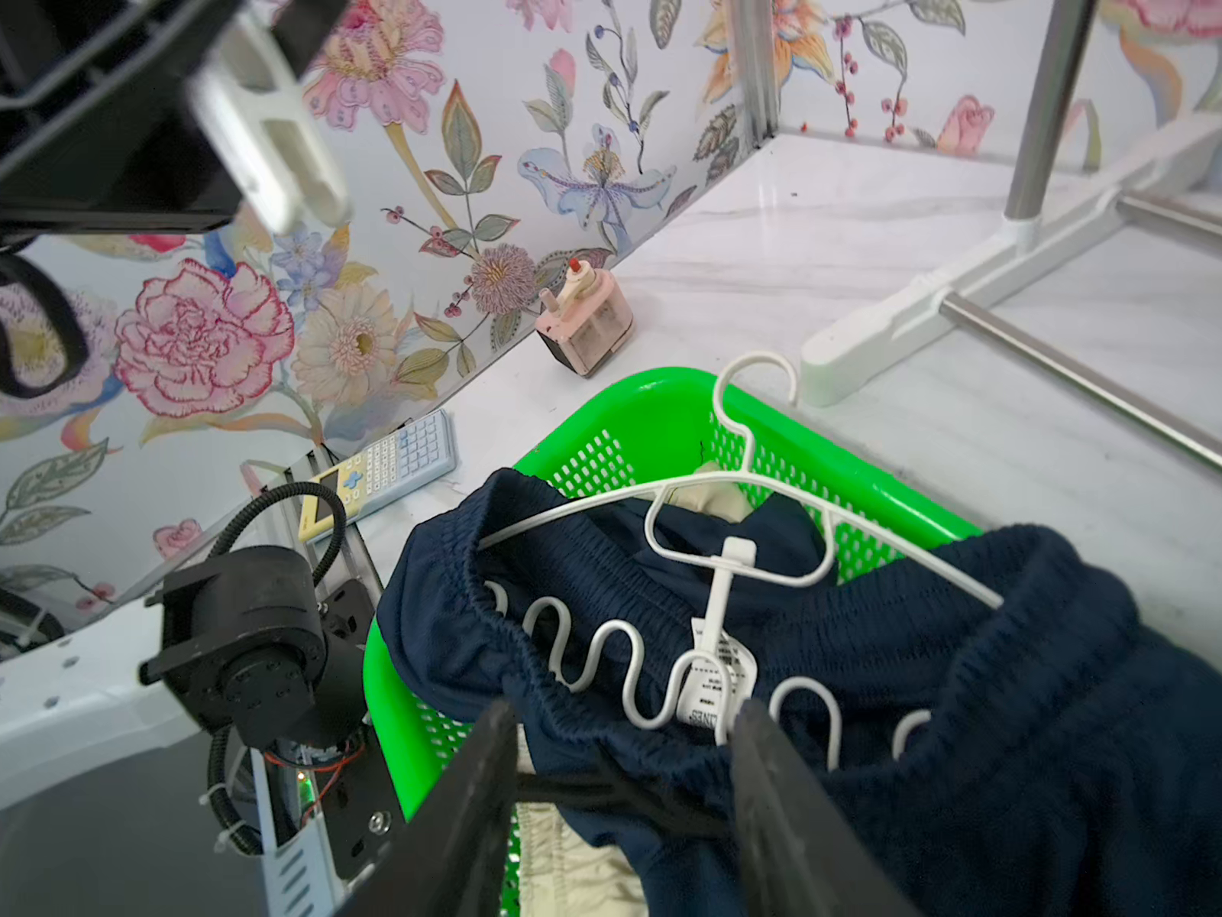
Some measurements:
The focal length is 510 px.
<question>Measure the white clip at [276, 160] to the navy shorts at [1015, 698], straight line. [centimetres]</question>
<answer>approx 23.9 cm</answer>
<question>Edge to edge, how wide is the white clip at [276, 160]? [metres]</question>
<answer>About 0.022 m.</answer>
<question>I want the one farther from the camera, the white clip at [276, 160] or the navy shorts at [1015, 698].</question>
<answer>I'd go with the navy shorts.</answer>
